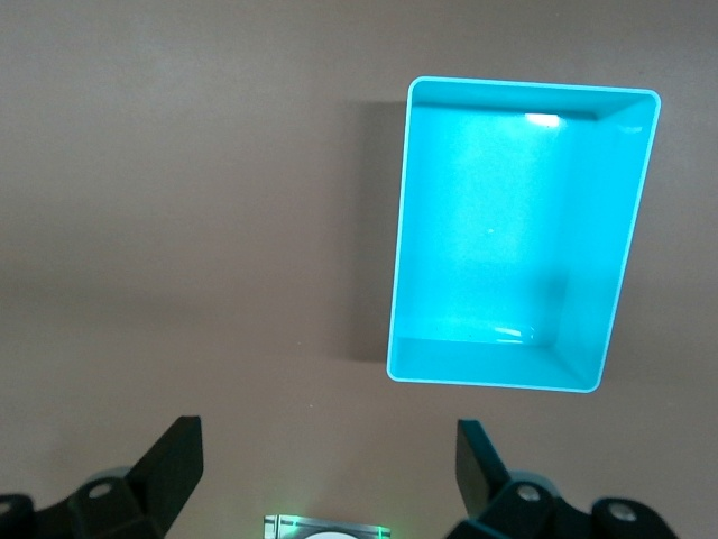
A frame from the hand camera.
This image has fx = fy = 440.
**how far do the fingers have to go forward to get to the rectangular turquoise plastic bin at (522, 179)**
Something like 37.7 cm.

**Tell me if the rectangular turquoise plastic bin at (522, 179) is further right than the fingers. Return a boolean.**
True

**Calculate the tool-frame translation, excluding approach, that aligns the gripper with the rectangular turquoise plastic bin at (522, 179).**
Shift 20.9 cm to the right and 12.9 cm up.

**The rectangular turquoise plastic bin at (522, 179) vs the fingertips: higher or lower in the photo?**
In the photo, the rectangular turquoise plastic bin at (522, 179) appears higher than the fingertips.

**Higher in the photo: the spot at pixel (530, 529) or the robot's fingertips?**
The robot's fingertips are higher in the photo.

